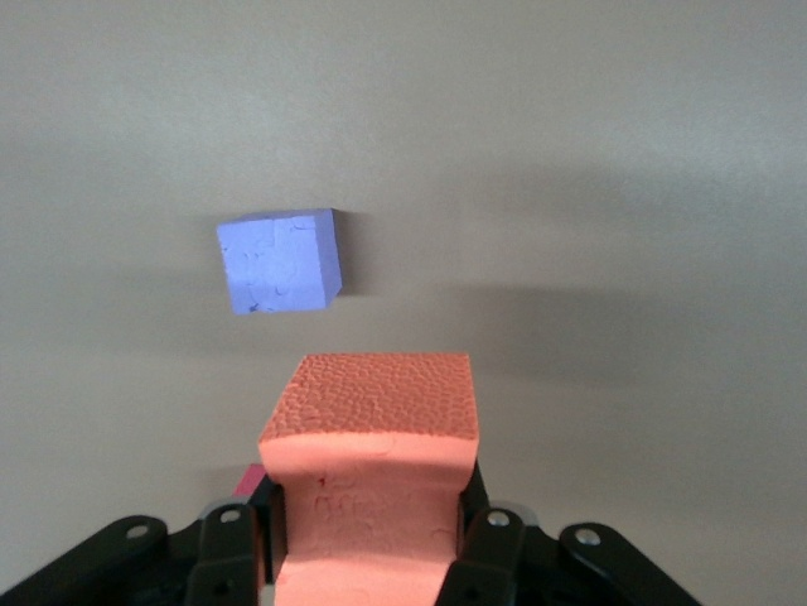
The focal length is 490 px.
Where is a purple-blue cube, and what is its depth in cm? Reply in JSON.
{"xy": [281, 258], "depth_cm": 30.3}
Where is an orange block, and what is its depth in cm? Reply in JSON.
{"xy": [368, 442], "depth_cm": 13.0}
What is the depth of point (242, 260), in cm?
30.4
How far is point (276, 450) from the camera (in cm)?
13.1
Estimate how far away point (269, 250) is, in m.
0.302
